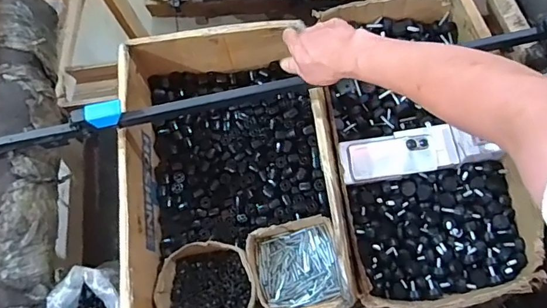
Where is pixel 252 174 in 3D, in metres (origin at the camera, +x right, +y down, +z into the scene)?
(-0.036, 0.040, 0.903)

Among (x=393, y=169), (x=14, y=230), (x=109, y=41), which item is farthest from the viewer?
(x=109, y=41)

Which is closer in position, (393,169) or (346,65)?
(346,65)

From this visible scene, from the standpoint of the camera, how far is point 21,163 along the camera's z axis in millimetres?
800

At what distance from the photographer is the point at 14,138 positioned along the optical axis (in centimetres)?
77.4

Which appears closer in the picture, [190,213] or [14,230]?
[14,230]

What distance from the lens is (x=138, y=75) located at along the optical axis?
90.8 centimetres

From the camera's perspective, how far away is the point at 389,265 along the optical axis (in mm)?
792

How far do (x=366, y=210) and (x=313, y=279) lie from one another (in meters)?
0.157

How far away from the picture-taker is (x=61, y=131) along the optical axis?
77.4cm

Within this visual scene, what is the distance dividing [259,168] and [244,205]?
0.077 meters

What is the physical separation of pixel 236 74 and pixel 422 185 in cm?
44.7

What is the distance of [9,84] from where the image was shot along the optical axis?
855mm

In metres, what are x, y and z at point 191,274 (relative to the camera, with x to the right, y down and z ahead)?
(-0.143, 0.219, 0.855)

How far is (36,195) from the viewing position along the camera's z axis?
79.2 centimetres

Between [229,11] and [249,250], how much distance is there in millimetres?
1311

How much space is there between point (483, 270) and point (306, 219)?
1.076 feet

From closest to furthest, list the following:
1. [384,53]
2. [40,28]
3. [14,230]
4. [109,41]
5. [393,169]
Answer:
1. [384,53]
2. [14,230]
3. [393,169]
4. [40,28]
5. [109,41]

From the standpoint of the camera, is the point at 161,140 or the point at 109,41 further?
the point at 109,41

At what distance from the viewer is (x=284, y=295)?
81.2 centimetres

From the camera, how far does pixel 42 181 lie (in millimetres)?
808

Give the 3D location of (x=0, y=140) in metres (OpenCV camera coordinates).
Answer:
(-0.429, -0.023, 0.780)

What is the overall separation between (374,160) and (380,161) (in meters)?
0.013
